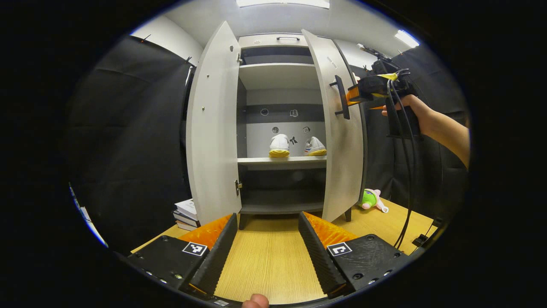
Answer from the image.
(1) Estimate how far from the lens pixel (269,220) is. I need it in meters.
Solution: 0.588 m
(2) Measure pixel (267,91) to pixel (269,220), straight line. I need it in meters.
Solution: 0.789 m
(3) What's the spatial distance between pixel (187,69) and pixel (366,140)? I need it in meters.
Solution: 1.538 m
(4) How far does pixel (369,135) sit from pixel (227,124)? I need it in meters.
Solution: 1.070 m
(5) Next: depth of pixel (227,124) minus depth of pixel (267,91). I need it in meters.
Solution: -0.313 m
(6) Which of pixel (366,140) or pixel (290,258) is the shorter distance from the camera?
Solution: pixel (290,258)
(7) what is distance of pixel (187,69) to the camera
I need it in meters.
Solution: 0.867 m
